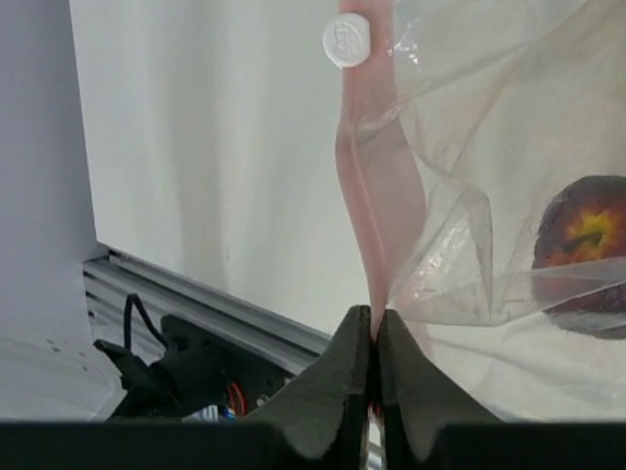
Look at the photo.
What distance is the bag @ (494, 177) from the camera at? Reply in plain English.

The bag @ (494, 177) appears at a camera distance of 353 mm.

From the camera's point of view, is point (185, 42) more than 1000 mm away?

no

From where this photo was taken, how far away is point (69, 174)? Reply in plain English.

As far as I can tell, point (69, 174) is 801 mm from the camera.

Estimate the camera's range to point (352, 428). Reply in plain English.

From the lens, point (352, 428) is about 74 mm away.

